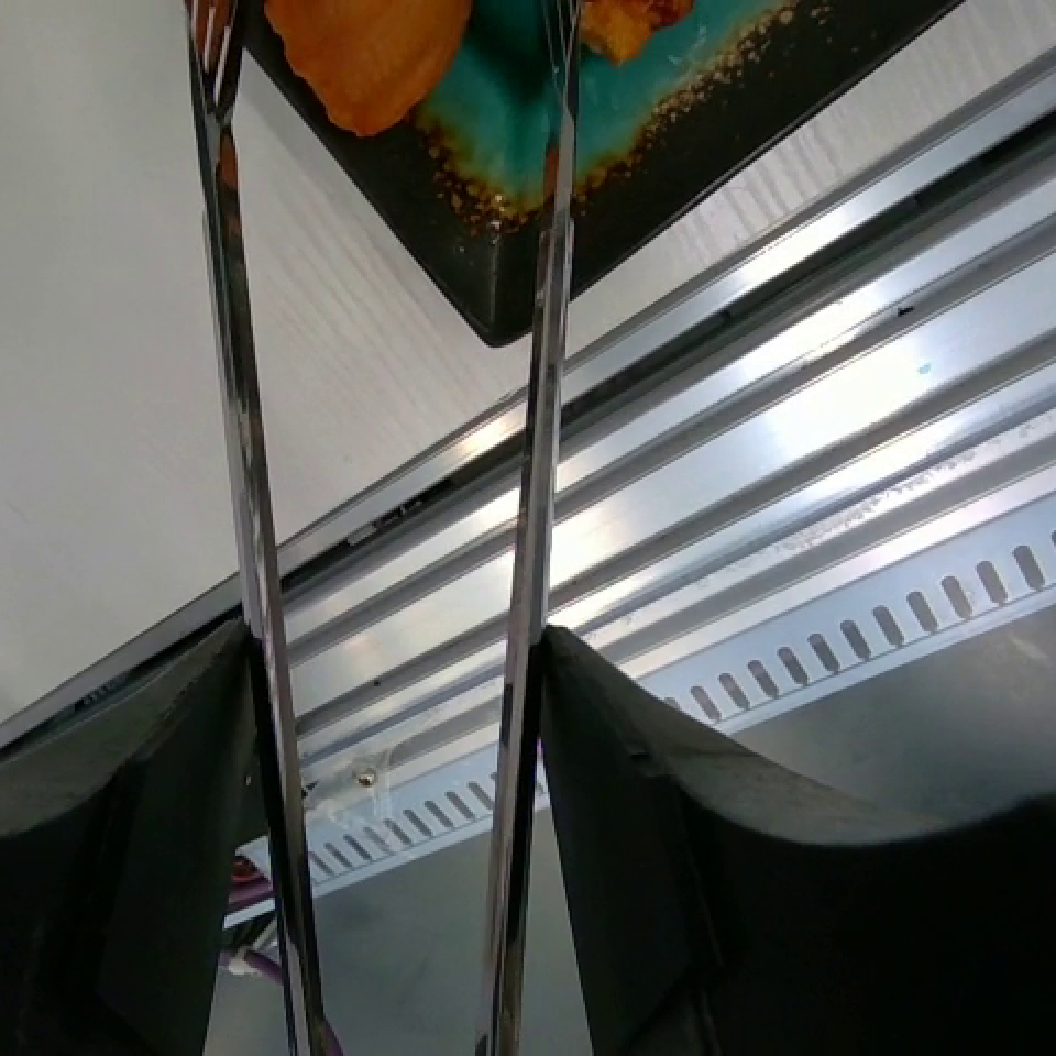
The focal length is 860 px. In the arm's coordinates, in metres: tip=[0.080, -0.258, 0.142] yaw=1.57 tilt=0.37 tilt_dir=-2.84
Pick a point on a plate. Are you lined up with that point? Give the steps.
Plate: at (724, 82)
Where the gripper would land: (456, 390)
Gap right in the picture ≈ 0.061 m
Gap up in the picture ≈ 0.086 m
Picture right, in the arm's axes = (cos(yaw), sin(yaw)) = (cos(1.57), sin(1.57)) = (0.001, 1.000)
Picture up, in the arm's axes = (-sin(yaw), cos(yaw)) = (-1.000, 0.001)
Move = gap right × picture right + gap up × picture up = 0.061 × (0.001, 1.000) + 0.086 × (-1.000, 0.001) = (-0.086, 0.061) m
Target = tip + move = (0.080, -0.258) + (-0.086, 0.061) = (-0.006, -0.197) m
Length of the move = √((-0.086)² + 0.061²) = 0.105 m
Lined up (within 0.02 m)? 0.105 ≥ 0.02, so no
